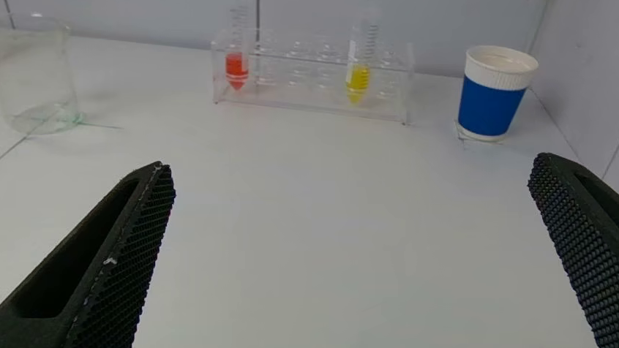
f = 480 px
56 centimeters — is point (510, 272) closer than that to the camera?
yes
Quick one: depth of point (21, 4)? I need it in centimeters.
74.7 centimeters
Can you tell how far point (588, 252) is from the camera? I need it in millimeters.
96 millimeters
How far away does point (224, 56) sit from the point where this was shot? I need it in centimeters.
56.8 centimeters
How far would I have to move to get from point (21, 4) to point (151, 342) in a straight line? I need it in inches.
26.6 inches
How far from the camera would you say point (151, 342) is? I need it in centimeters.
29.9 centimeters
